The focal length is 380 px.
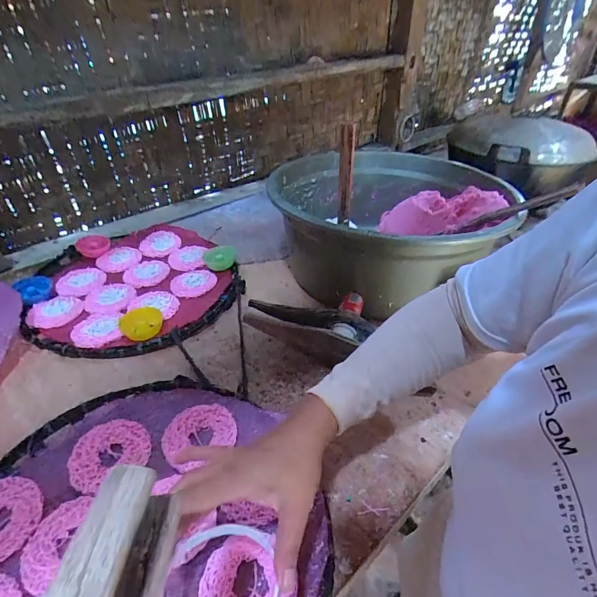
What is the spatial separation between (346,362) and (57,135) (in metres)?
0.817

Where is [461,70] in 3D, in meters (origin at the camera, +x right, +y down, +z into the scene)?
(0.762, -1.066, 1.758)

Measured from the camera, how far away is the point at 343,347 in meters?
0.492

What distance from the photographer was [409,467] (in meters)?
0.417

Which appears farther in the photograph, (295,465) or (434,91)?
(434,91)

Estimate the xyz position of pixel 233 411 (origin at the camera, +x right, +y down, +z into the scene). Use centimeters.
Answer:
(-7.8, 13.6, 45.2)

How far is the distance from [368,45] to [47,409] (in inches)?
55.79

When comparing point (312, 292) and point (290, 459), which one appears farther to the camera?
point (312, 292)

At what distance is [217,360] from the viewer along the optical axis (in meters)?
0.540

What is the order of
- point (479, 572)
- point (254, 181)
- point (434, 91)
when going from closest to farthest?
1. point (479, 572)
2. point (254, 181)
3. point (434, 91)

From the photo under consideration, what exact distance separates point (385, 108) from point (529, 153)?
56.0 centimetres

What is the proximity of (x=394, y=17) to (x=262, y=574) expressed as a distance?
5.858ft

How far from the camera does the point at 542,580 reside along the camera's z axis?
207mm

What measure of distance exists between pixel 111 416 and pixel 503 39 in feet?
7.733

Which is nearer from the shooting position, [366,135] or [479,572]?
[479,572]

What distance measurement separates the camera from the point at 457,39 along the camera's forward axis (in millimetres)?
1622

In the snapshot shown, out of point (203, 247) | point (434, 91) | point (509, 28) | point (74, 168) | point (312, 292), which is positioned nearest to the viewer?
point (312, 292)

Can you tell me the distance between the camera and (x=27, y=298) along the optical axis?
0.621 m

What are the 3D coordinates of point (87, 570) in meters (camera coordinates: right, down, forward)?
(-0.077, 0.100, 0.138)

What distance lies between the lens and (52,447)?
41.6 cm

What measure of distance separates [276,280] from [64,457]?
0.417m

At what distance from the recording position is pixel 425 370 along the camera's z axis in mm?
363

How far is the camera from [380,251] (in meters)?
0.507
